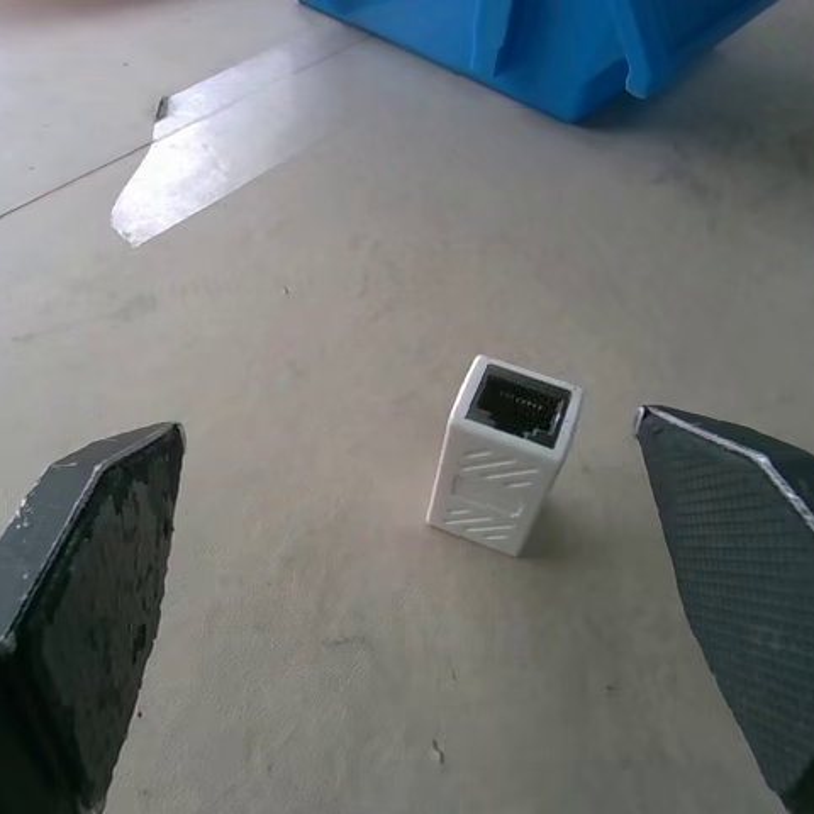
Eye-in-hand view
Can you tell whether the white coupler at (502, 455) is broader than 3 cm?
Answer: No.
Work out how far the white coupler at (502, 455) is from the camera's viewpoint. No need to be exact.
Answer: About 11 cm.
